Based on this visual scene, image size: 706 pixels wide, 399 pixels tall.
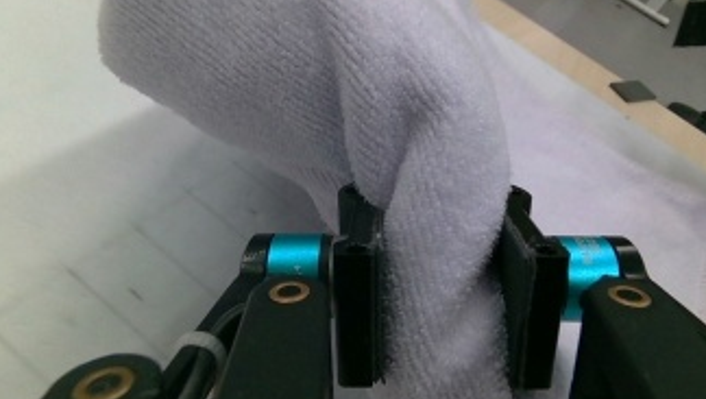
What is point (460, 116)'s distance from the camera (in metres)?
0.085

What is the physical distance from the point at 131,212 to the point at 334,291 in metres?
0.090

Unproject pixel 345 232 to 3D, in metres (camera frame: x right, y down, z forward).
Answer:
(-0.001, 0.006, 0.092)

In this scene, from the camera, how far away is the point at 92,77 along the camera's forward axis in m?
0.171

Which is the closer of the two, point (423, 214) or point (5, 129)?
point (423, 214)

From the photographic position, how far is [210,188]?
0.511 feet

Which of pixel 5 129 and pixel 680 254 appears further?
pixel 680 254

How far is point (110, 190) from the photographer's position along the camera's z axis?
0.144m

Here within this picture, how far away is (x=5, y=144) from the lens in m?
0.144

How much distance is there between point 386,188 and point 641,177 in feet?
0.698

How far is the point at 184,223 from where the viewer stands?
0.145 metres

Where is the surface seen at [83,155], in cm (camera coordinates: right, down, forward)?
(-8.2, -1.3, 14.9)

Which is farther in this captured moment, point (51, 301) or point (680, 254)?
point (680, 254)

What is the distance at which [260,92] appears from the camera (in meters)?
0.093

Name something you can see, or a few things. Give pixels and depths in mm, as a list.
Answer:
- folded white terry-cloth towel (358, 88): 86 mm

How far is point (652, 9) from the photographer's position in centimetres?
267.7

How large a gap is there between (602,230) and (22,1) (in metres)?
0.252

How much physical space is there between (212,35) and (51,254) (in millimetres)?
78
